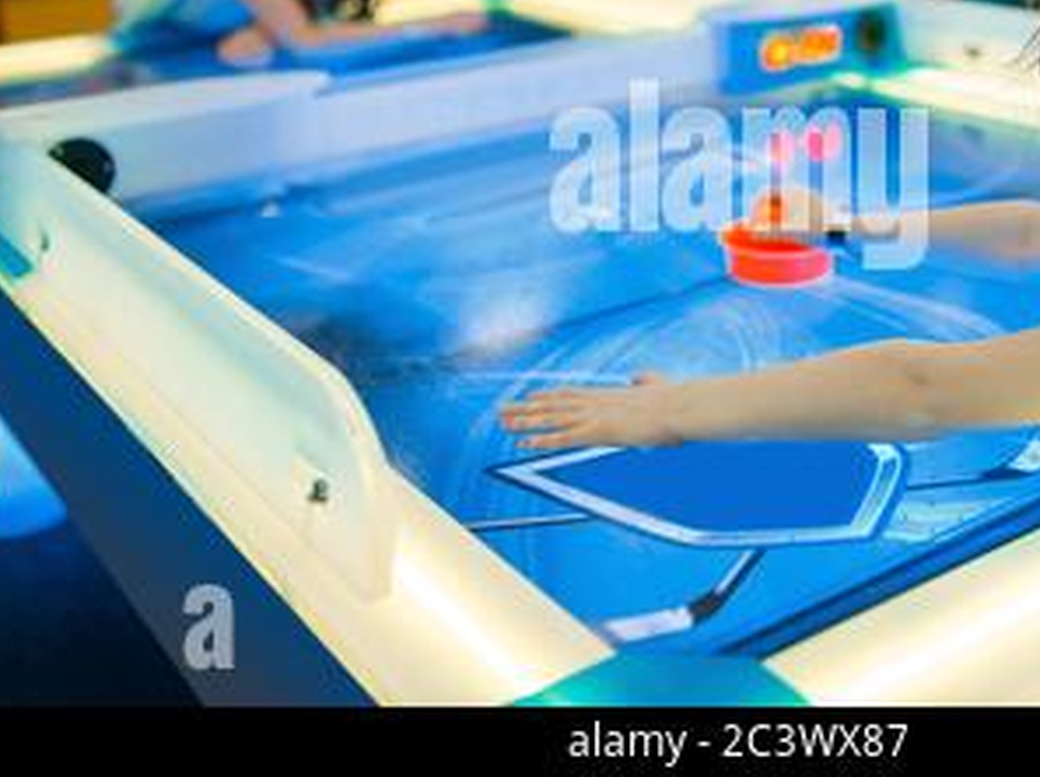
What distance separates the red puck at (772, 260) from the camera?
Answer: roughly 1.97 m
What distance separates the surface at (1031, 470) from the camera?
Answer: roughly 1.60 m
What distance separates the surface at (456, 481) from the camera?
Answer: roughly 1.60 m
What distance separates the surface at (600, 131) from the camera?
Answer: roughly 2.54 m
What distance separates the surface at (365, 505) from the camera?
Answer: roughly 1.41 m
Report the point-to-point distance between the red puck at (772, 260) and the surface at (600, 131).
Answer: roughly 0.61 m
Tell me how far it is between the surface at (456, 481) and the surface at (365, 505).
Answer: roughly 0.20 m
